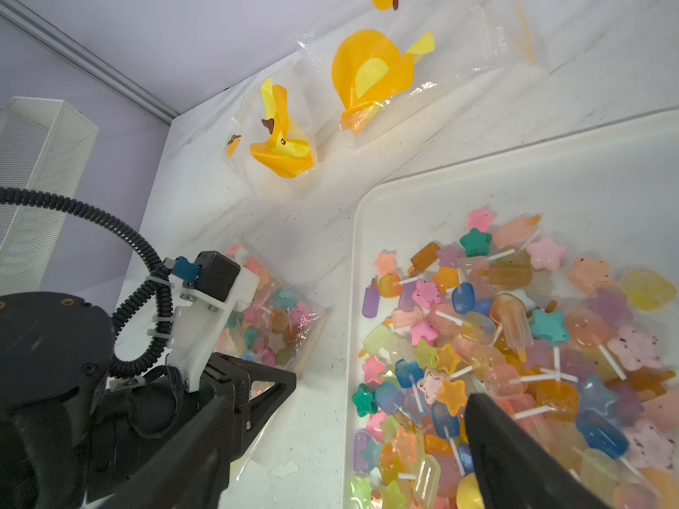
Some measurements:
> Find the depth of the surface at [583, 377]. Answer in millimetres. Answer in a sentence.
The surface at [583, 377] appears at a camera distance of 170 mm.
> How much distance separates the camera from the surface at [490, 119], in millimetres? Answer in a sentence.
The surface at [490, 119] lies at roughly 260 mm from the camera.
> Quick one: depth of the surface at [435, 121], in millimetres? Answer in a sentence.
Looking through the camera, the surface at [435, 121] is about 292 mm away.
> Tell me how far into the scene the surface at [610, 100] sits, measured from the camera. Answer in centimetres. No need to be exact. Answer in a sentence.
The surface at [610, 100] lies at roughly 21 cm from the camera.
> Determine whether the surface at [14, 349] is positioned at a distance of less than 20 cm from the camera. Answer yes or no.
yes
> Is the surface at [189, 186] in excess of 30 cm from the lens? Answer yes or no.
yes
